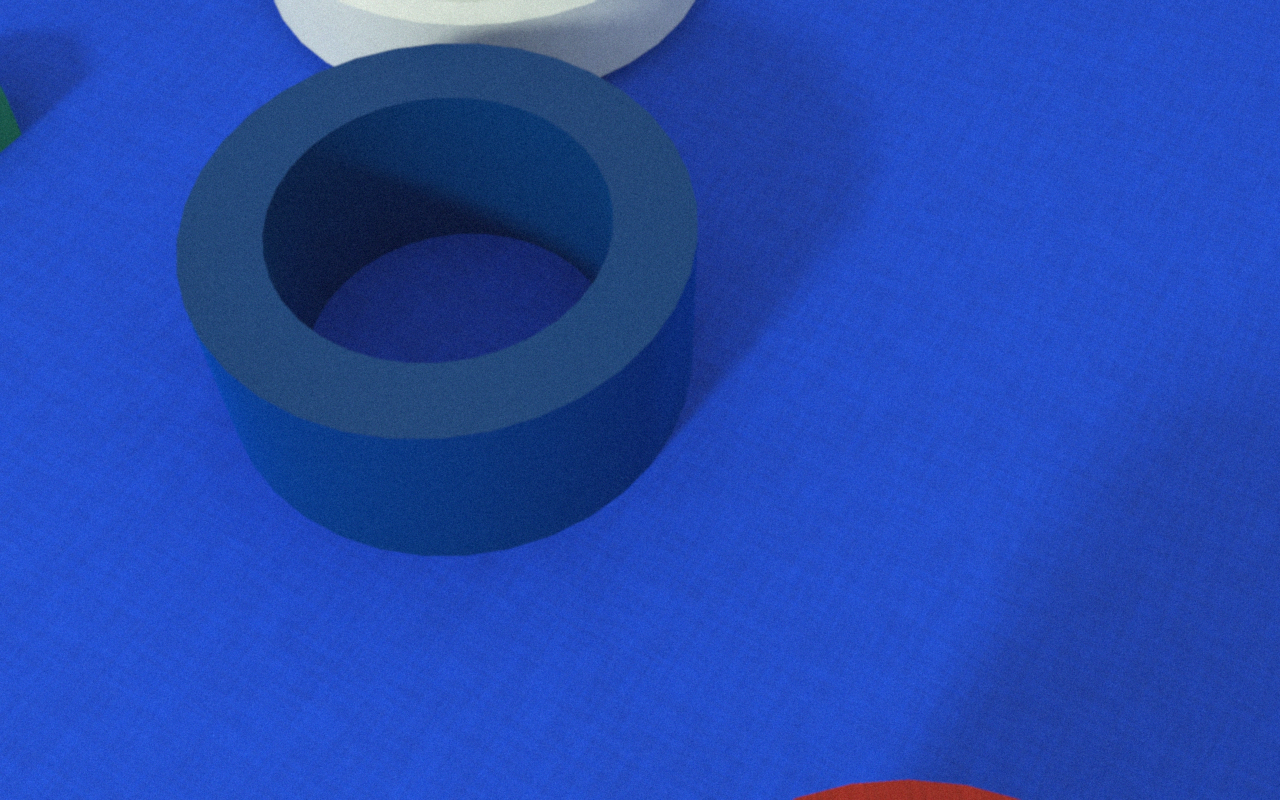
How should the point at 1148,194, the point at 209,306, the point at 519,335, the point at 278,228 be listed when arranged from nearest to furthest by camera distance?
the point at 209,306, the point at 278,228, the point at 519,335, the point at 1148,194

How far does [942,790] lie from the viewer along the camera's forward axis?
19.4cm

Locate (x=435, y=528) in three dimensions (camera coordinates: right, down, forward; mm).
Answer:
(-44, 28, 318)

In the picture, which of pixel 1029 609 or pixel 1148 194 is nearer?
pixel 1029 609

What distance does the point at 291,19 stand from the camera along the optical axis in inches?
16.30

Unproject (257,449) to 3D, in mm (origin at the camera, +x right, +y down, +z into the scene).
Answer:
(-84, 11, 323)

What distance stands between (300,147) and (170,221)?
0.069m

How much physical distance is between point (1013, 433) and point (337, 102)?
0.175 metres

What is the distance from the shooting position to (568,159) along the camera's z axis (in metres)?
0.343

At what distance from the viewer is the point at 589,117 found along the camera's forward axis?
1.109 feet

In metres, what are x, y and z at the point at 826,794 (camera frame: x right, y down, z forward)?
(0.024, 0.052, 0.194)

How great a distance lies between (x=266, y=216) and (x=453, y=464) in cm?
7.3

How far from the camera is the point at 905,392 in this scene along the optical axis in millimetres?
353

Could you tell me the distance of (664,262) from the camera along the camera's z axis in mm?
314

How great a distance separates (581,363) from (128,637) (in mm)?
116

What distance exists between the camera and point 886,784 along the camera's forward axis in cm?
19.5

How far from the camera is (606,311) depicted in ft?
1.005

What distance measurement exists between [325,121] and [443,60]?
3.2 centimetres

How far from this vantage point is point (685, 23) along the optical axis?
1.398 ft

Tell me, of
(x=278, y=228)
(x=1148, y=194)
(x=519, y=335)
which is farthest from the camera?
(x=1148, y=194)

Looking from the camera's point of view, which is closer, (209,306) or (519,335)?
(209,306)

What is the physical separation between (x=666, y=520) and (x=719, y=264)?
0.249 feet
